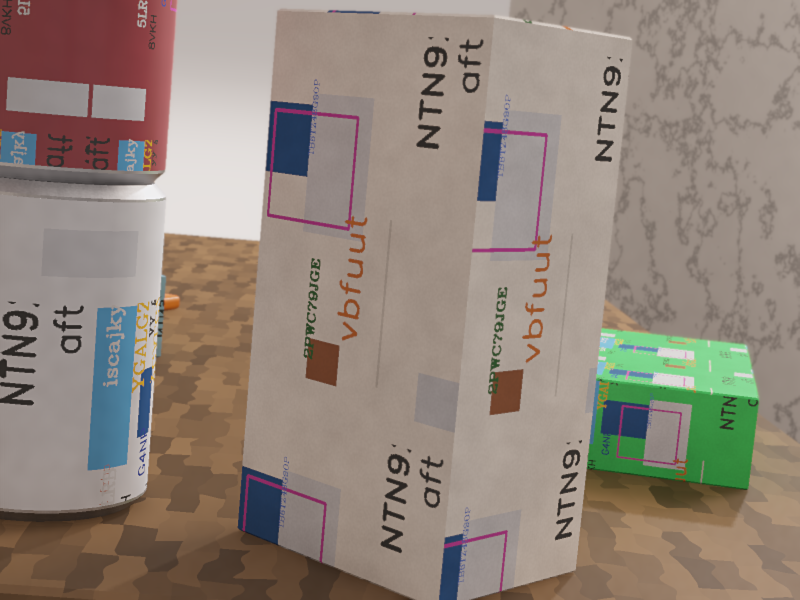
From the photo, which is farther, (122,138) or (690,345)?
(690,345)

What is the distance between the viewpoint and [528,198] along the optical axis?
0.426 m

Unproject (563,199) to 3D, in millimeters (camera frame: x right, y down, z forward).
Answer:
(49, -30, 438)

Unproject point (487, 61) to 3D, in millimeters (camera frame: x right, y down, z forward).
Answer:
(24, -66, 405)

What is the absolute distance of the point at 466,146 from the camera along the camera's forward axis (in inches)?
16.19

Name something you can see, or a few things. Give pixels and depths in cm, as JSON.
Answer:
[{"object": "box", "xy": [431, 295], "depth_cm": 42.2}]

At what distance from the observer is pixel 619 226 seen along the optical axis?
17.015ft

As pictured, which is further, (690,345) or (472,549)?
(690,345)

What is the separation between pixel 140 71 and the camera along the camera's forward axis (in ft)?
1.537

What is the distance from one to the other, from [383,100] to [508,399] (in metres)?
0.096

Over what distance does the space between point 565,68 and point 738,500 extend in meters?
0.232

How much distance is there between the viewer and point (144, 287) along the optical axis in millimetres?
484

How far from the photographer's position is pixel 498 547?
44.1 centimetres

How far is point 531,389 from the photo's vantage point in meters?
0.441

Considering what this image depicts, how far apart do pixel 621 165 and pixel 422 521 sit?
4849 mm

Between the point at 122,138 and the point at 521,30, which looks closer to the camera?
the point at 521,30

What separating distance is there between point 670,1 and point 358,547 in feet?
15.479

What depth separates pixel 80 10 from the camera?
45.2 cm
